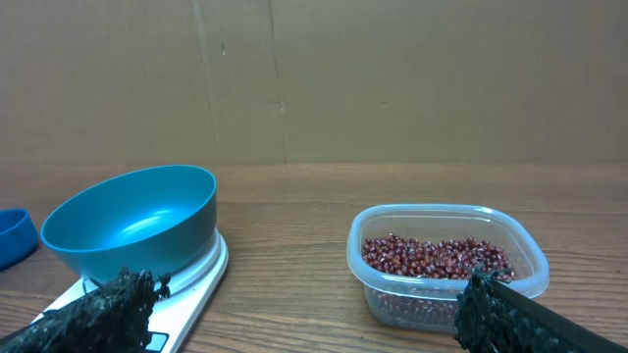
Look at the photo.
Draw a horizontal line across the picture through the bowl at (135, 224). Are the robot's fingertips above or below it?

In the picture, the robot's fingertips are below the bowl at (135, 224).

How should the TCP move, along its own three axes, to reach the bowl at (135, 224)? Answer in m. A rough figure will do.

You'd move 0.22 metres left, 0.15 metres down and 0.26 metres forward.

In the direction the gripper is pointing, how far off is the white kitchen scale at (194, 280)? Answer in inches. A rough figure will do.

About 7 inches.

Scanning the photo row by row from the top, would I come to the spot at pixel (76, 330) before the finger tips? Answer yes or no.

No.

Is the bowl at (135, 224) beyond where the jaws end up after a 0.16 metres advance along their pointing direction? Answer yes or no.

yes

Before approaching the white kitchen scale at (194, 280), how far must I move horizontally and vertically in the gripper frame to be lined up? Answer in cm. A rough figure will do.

You'd move 12 centimetres left and 16 centimetres down.

